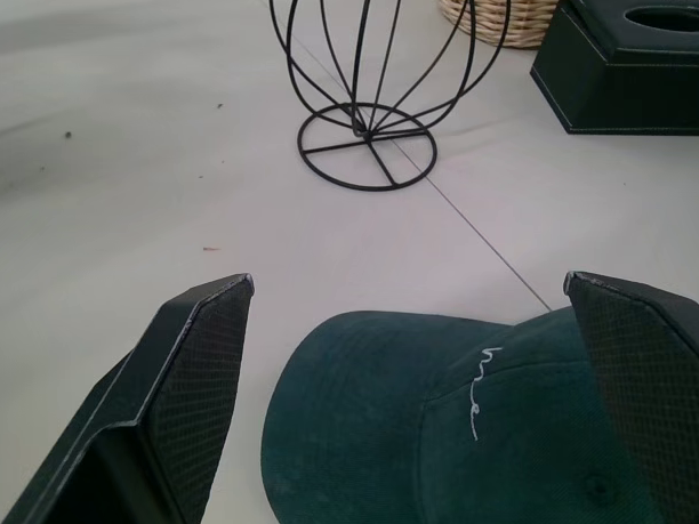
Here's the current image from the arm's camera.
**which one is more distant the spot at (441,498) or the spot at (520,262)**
spot at (520,262)

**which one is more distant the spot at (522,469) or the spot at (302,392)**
spot at (302,392)

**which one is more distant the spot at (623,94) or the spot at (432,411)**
spot at (623,94)

